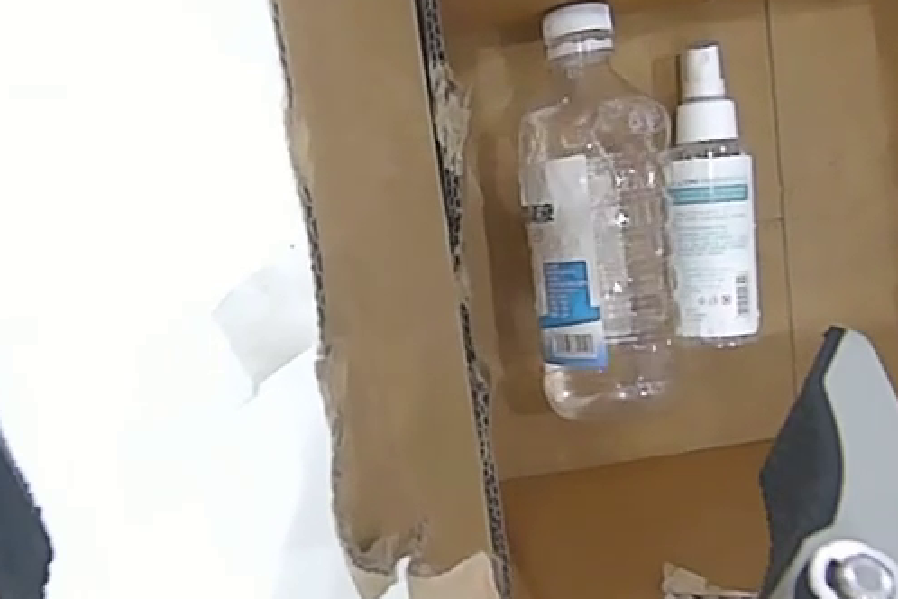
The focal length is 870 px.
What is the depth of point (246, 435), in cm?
43.6
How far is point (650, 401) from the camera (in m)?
0.404
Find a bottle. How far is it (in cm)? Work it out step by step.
Pixel: (594, 145)
Edge pixels: (524, 211), (664, 208)
Size in pixels = √((664 − 524)² + (211 − 208)²) = 140 px
Actual size ≈ 6.4 cm
Distance from the camera = focal length × actual size / size in pixels = 870 × 6.4 / 140 = 39.8 cm
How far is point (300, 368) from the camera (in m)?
0.435
